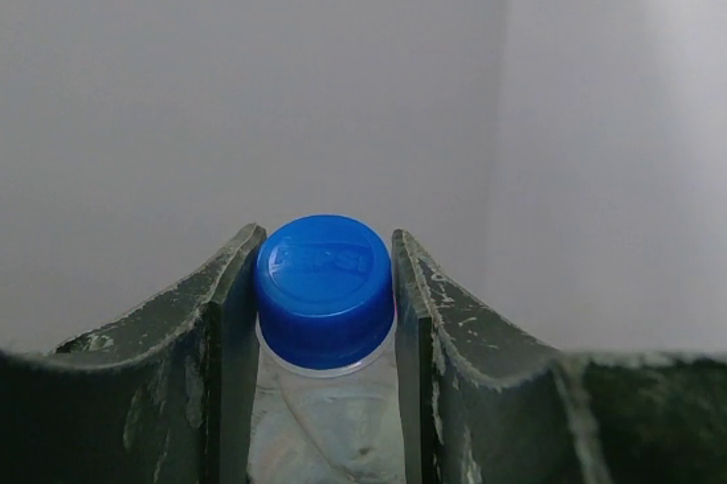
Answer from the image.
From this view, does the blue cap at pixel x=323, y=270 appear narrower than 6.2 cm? Yes.
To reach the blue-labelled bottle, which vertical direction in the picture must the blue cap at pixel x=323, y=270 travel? down
